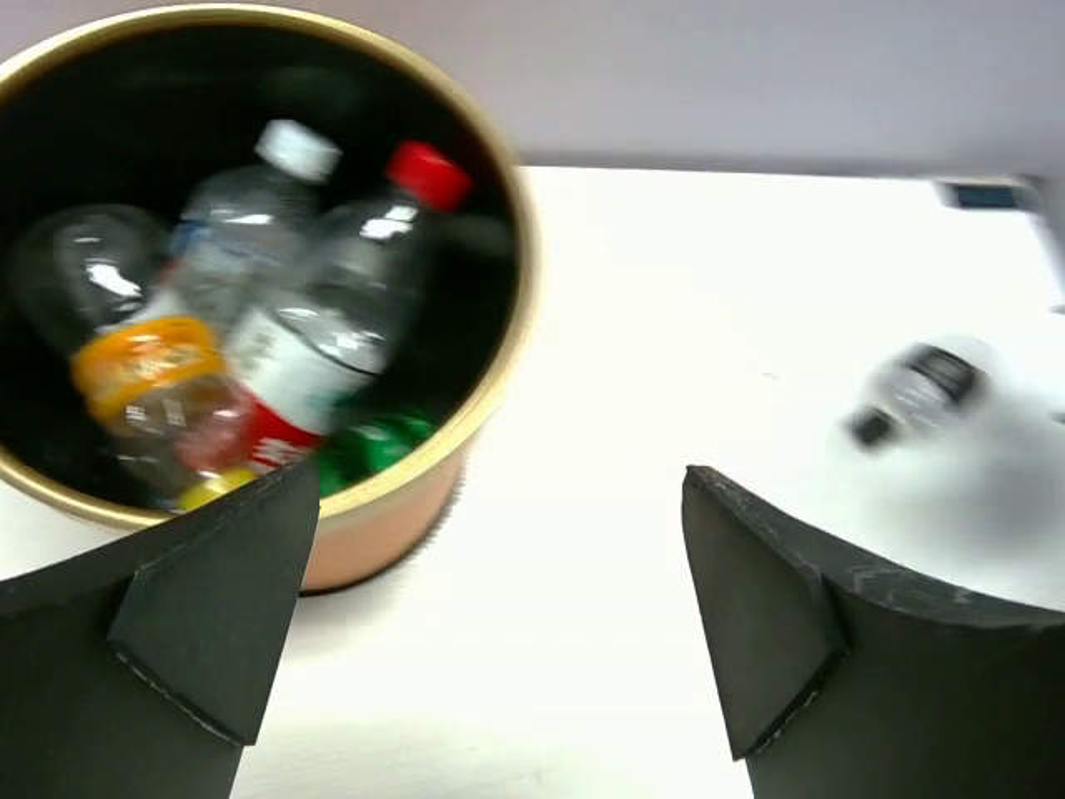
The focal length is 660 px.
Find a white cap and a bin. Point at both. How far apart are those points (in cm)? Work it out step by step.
White cap: at (290, 145), depth: about 32.1 cm
Bin: at (123, 109), depth: about 27.7 cm
Difference across the image: about 5.6 cm
Depth difference = 32.1 - 27.7 = 4.4 cm
Total distance = sqrt(difference across the image^2 + depth difference^2) = sqrt(5.6^2 + 4.4^2) = 7.1 cm
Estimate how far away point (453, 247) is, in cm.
32.2
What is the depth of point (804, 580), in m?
0.083
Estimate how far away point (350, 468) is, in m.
0.350
